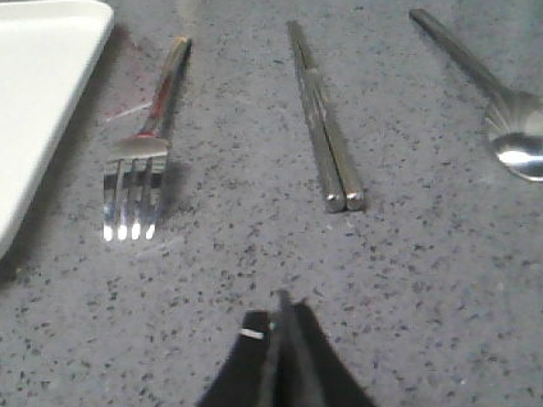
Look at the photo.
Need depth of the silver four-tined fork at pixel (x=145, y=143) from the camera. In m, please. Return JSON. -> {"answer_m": 0.247}
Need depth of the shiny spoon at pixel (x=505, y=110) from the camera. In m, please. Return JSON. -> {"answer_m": 0.279}
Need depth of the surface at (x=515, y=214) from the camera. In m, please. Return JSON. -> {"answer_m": 0.223}
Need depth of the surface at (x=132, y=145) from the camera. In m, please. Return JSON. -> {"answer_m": 0.247}
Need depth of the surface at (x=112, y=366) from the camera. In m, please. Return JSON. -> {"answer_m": 0.179}
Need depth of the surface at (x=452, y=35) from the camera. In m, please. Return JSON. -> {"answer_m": 0.345}
